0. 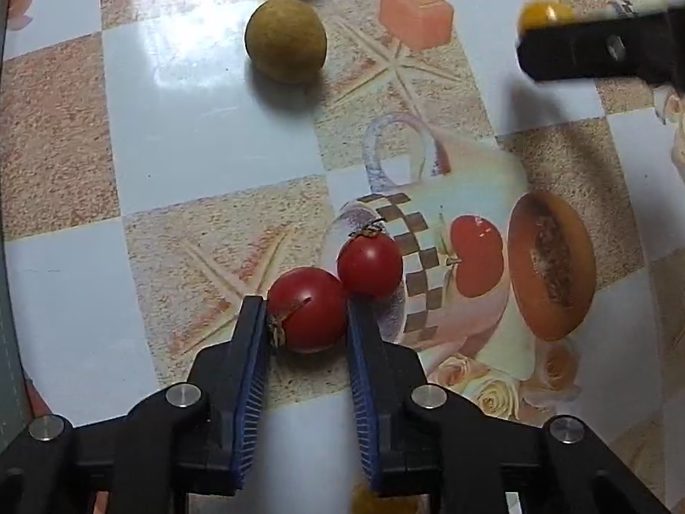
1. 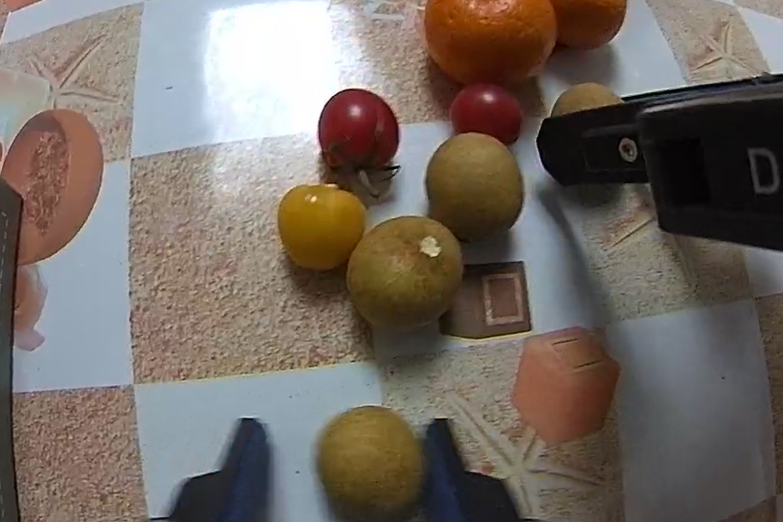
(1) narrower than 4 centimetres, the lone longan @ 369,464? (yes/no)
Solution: yes
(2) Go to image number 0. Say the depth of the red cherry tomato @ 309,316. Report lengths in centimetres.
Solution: about 11.1 centimetres
